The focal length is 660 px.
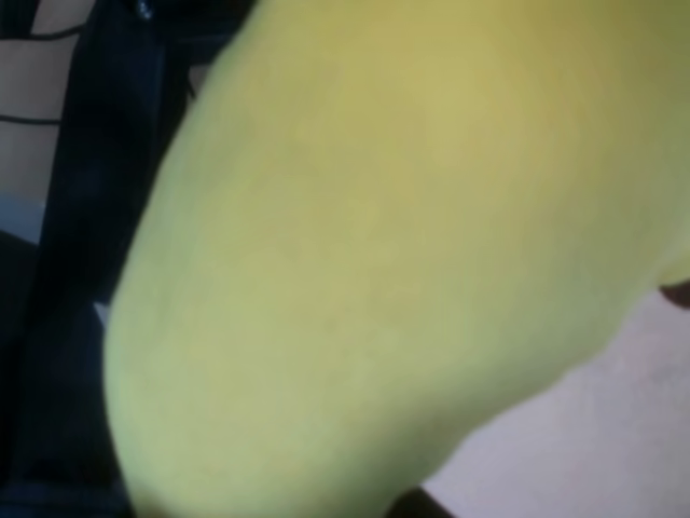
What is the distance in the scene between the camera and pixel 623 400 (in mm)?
288

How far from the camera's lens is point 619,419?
0.288 meters

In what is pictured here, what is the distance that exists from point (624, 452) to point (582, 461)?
0.058 feet

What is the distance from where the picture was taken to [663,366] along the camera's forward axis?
286 mm

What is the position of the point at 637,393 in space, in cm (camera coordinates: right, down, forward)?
(12.3, 5.2, 28.7)

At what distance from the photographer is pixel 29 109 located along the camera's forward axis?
0.409 meters

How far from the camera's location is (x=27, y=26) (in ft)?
1.371

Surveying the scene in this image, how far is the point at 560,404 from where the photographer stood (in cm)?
29.5

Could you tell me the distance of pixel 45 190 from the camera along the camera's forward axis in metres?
0.396

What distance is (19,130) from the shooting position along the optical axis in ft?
1.341

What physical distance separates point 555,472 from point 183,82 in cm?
27.4

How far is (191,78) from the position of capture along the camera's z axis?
14.44 inches

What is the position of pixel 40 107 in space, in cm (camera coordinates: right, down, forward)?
(-18.9, -10.1, 40.6)

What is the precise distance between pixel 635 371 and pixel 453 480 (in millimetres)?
94

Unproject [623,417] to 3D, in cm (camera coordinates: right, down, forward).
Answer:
(11.7, 6.2, 28.7)

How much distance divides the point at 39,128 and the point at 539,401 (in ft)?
1.073
